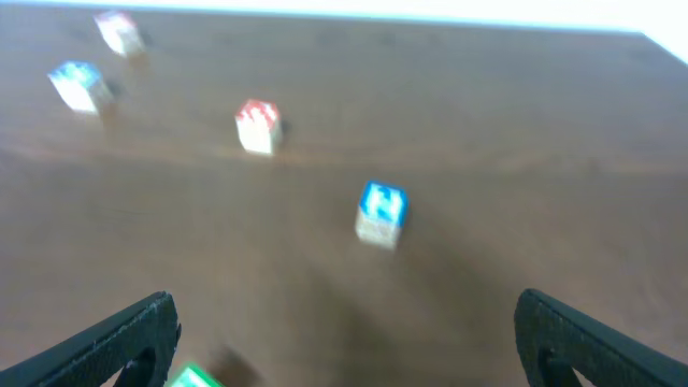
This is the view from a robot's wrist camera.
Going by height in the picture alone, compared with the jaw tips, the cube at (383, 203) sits higher.
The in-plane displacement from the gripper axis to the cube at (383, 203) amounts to 3.0 cm to the right and 4.2 cm down.
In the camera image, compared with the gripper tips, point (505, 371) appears lower.
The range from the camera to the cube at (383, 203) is 25.3 cm.
